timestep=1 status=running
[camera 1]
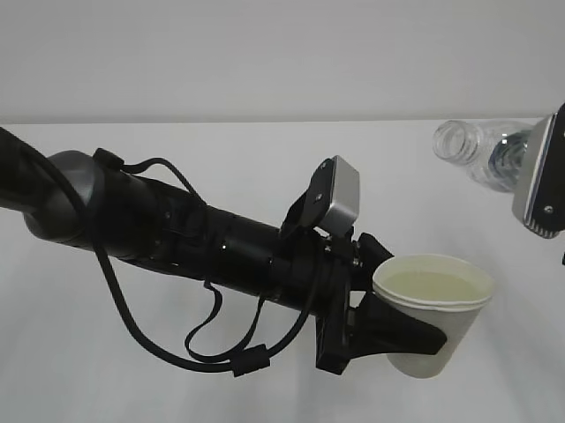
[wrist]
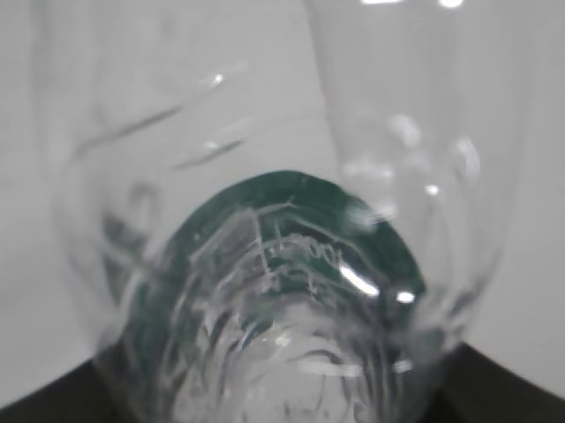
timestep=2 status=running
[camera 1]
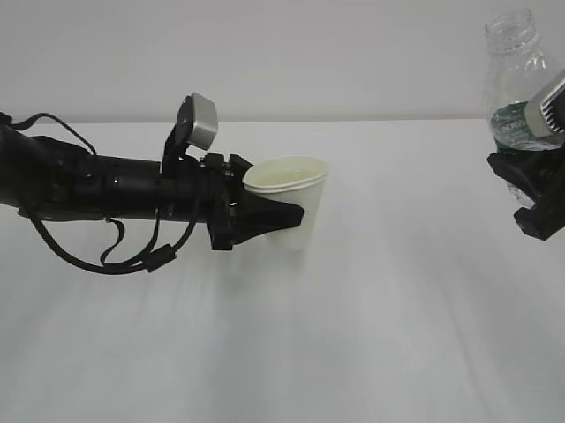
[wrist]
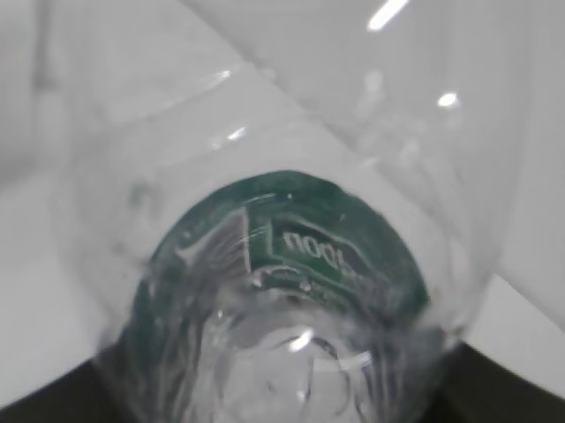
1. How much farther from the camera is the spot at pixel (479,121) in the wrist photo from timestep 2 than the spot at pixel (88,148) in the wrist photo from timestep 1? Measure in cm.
16.2 cm
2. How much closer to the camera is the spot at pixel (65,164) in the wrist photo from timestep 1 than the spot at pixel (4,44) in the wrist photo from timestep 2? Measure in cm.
11.4 cm
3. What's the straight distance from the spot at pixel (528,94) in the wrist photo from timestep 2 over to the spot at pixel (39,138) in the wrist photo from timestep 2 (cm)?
44.0 cm
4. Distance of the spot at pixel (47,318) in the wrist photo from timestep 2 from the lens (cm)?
29.3 cm
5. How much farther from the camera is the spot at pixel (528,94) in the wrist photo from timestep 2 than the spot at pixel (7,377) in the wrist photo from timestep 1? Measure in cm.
16.0 cm
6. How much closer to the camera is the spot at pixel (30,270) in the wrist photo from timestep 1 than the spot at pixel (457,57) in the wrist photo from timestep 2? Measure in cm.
16.0 cm
